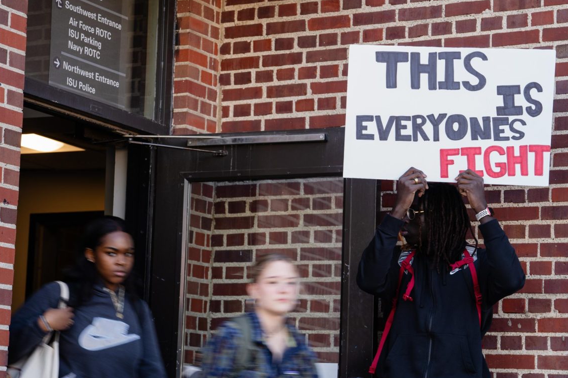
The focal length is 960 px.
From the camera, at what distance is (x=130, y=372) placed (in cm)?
377

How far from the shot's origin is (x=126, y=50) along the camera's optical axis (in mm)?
5328

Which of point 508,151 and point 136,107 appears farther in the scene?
point 136,107

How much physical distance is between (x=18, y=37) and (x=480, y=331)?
94.8 inches

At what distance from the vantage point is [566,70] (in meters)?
4.88

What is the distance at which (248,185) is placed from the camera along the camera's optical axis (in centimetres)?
533

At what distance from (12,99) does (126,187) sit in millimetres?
1465

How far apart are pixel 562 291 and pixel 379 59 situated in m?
1.46

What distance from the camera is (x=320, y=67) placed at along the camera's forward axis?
5.43 m

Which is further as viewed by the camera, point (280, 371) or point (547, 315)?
point (547, 315)

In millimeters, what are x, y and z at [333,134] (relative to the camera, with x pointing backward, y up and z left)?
(-5031, 284, -260)

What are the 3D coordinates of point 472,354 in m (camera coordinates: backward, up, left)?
(-4.20, -0.73, -0.82)

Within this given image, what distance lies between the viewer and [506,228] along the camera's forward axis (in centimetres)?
488

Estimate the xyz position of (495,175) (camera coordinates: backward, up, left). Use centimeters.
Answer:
(-436, 6, -96)

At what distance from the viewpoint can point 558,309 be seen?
186 inches

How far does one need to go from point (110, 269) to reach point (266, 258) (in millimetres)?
1000

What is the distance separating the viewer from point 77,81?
16.1 feet

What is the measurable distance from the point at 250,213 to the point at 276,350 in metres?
2.33

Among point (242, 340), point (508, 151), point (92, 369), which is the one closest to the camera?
point (242, 340)

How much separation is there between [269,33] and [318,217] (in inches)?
46.0

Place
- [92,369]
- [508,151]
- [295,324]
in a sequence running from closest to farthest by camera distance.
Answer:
[92,369] → [508,151] → [295,324]

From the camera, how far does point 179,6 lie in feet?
18.4

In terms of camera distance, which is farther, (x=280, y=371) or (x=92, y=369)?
(x=92, y=369)
